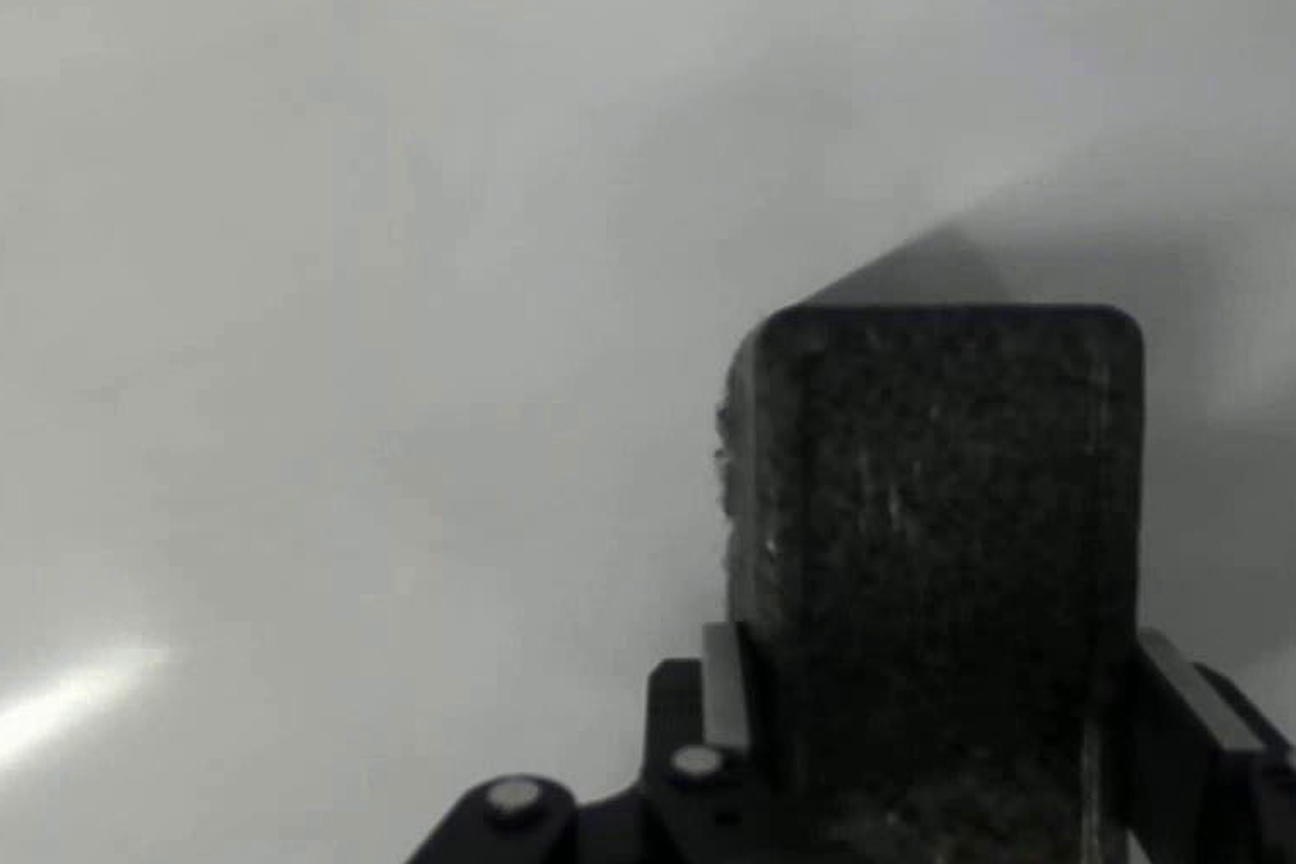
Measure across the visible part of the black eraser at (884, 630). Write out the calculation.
Physical size ≈ 5.0 cm
Edge pixels: (741, 627), (1133, 636)
Size in pixels = √((1133 - 741)² + (636 - 627)²) = 392 px
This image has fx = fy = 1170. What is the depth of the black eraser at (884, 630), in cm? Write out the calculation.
Depth = focal length × physical size / size in pixels = 1170 × 5.0 / 392 = 14.9 cm
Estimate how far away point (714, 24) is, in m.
0.17
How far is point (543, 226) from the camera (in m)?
0.17
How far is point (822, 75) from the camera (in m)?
0.17
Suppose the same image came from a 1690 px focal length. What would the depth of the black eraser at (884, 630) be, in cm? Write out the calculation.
Depth = focal length × physical size / size in pixels = 1690 × 5.0 / 392 = 21.6 cm
